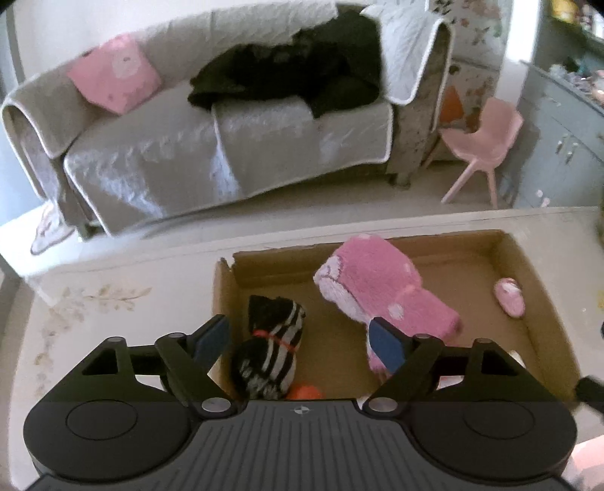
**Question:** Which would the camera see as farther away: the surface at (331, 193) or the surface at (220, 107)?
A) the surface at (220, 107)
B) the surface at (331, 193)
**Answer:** B)

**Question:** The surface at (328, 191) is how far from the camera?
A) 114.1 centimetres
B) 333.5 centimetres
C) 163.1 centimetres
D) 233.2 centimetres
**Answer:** A)

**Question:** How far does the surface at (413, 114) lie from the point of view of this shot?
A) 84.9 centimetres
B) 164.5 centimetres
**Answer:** A)

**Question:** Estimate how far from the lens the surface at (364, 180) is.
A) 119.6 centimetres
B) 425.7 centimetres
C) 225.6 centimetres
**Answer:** A)

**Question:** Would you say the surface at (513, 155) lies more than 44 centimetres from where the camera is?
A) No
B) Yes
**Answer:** B)

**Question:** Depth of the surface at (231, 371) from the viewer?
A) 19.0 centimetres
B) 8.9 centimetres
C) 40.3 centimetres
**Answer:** A)

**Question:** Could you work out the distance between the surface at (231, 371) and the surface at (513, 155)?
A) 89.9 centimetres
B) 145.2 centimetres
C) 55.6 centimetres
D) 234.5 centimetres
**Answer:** B)

